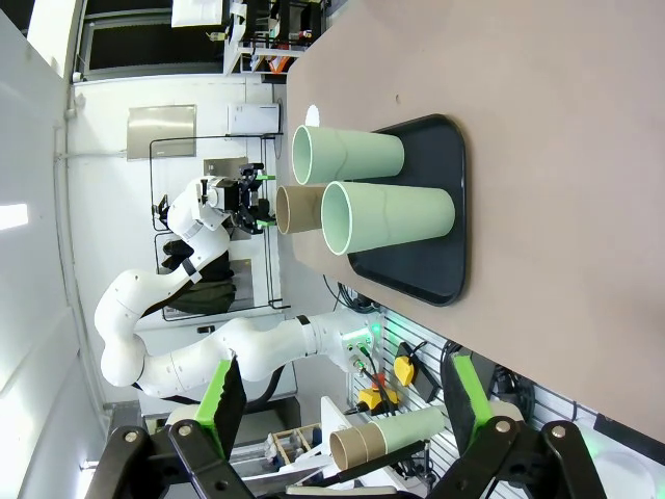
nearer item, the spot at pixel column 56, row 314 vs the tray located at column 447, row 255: the tray located at column 447, row 255
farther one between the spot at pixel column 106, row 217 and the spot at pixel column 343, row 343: the spot at pixel column 106, row 217
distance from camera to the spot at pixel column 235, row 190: 0.79 m
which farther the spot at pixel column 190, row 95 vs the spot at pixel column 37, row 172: the spot at pixel column 190, row 95
